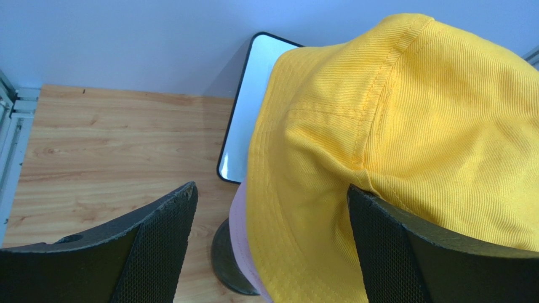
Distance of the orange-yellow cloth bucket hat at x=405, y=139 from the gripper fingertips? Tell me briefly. 2.8 inches away.
